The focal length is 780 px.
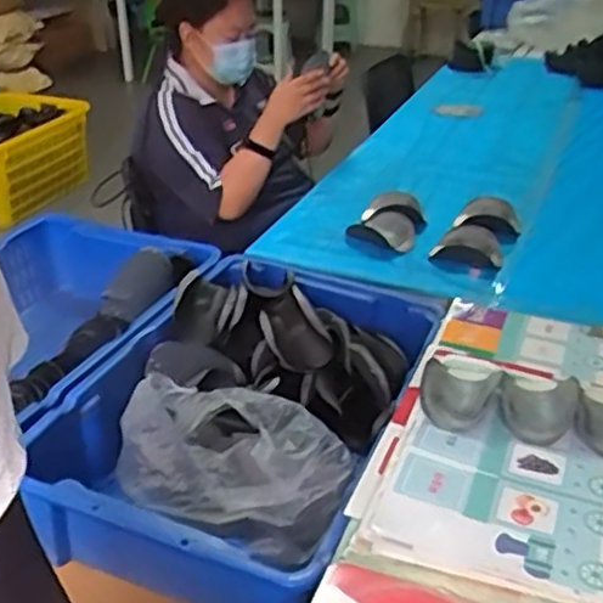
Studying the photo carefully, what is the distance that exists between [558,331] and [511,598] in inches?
22.97

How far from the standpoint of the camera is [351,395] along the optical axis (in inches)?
51.79

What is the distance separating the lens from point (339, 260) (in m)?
1.573

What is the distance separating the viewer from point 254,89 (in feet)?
6.937

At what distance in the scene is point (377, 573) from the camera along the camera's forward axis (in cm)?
83.4

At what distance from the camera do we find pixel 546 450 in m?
1.006

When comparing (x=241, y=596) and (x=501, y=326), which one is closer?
(x=241, y=596)

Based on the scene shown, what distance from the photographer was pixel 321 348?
128.3 cm

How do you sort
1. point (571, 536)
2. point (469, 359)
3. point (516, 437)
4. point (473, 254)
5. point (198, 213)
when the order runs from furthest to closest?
point (198, 213)
point (473, 254)
point (469, 359)
point (516, 437)
point (571, 536)

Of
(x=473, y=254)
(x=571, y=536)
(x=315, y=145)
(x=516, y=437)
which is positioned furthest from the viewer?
(x=315, y=145)

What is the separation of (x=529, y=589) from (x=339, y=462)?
1.106ft

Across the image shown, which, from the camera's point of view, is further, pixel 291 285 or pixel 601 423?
pixel 291 285

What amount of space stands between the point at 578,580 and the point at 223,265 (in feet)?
2.829

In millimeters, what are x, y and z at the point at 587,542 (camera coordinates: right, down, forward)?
(327, 276, 876)

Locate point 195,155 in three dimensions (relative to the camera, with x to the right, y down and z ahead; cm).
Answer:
(-25.4, -35.0, 187.0)

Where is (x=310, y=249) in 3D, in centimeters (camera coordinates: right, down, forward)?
(1.9, -10.6, 160.2)

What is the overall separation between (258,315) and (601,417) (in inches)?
22.76

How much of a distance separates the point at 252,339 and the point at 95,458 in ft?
1.053

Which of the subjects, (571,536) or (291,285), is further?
(291,285)

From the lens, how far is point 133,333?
4.174 ft

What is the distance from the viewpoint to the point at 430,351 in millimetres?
1228

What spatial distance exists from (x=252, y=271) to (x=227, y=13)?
0.831 metres

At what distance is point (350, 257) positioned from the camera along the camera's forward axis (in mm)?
1560
